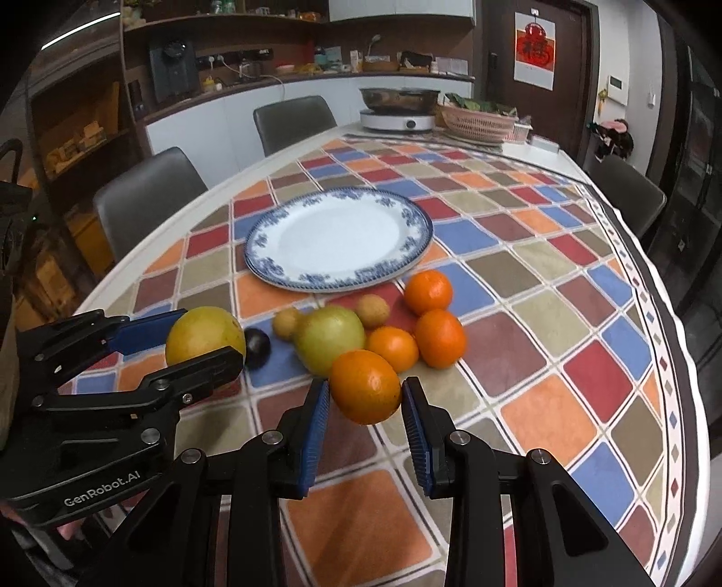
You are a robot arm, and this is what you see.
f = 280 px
In the real world, how wide is the small orange seen at (364, 386), in centimeters?
Approximately 3.0 cm.
How far is it from the blue-and-white plate seen at (344, 239) over to the large green fruit seen at (332, 331), in centimeters?
Approximately 16.8 cm.
